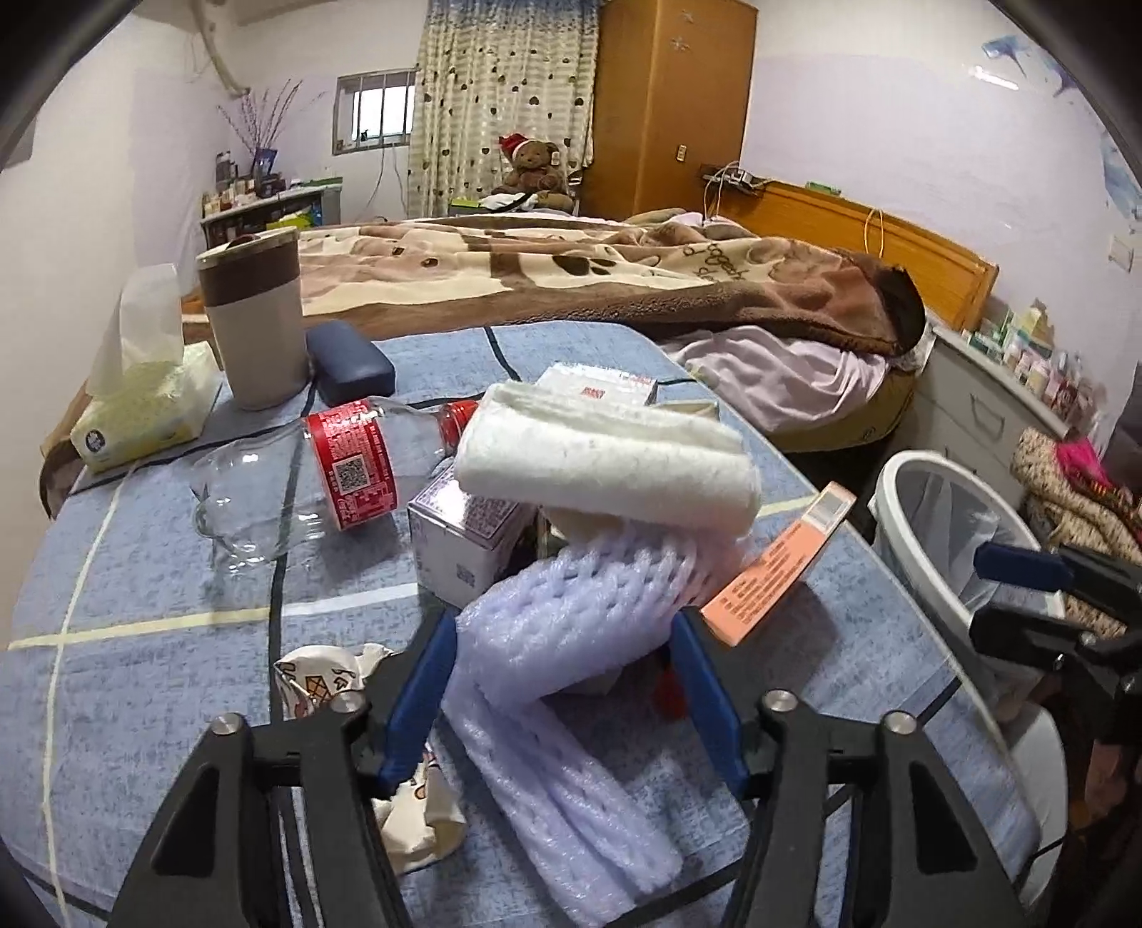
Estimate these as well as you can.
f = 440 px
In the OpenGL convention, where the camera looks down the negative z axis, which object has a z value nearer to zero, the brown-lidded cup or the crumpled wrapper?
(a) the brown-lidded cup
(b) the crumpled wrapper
(b)
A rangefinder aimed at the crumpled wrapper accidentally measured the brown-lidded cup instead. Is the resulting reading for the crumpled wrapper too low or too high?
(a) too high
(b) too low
(a)
